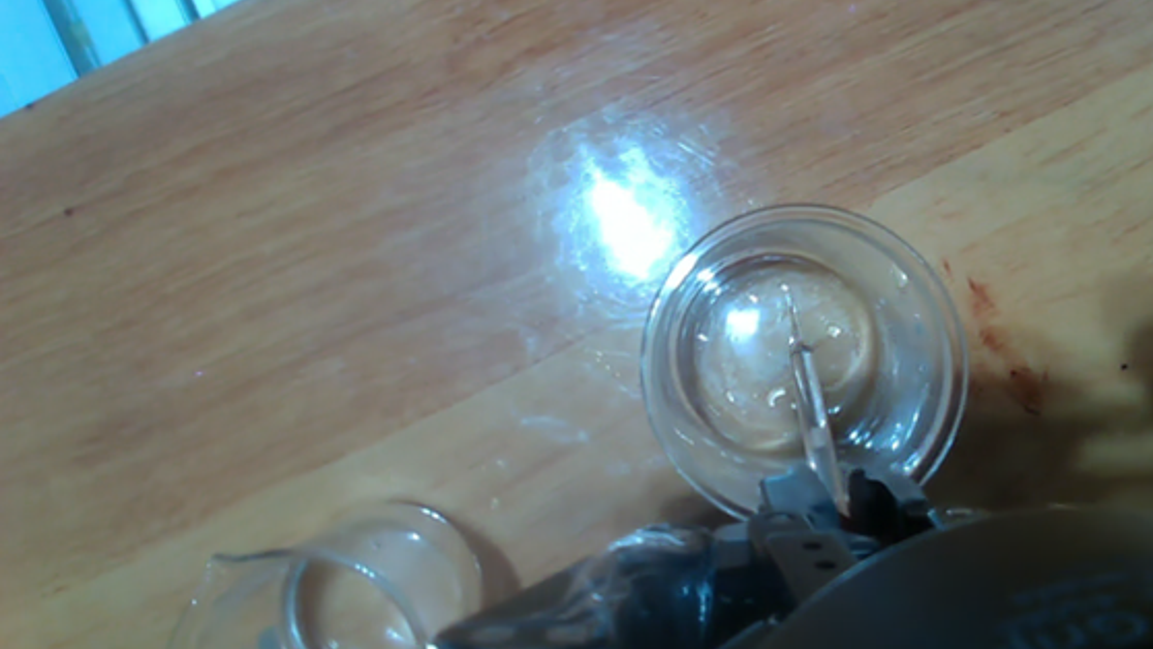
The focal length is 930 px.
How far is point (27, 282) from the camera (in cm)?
33.9
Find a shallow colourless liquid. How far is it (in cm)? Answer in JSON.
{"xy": [740, 331], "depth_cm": 32.9}
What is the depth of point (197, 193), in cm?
33.8
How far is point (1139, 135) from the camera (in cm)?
33.0
